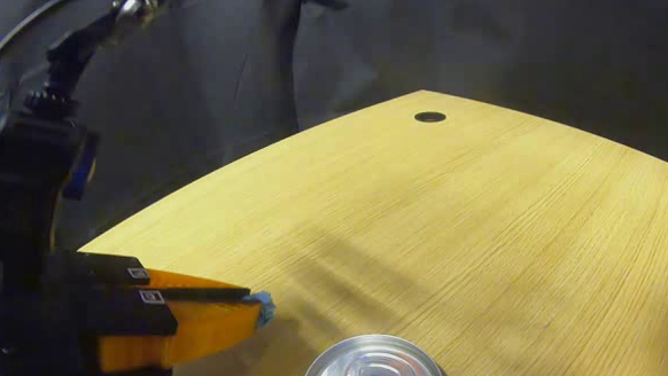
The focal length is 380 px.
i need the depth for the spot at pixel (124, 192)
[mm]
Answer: The spot at pixel (124, 192) sits about 837 mm away.
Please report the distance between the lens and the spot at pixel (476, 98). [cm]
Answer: I'd say 59.6 cm.
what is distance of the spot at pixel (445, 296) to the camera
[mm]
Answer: Depth: 266 mm.
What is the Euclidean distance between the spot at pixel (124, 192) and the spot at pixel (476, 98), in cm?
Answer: ~83.2 cm
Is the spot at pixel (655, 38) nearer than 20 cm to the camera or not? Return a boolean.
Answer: False
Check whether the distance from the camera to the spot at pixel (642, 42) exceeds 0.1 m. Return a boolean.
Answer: True
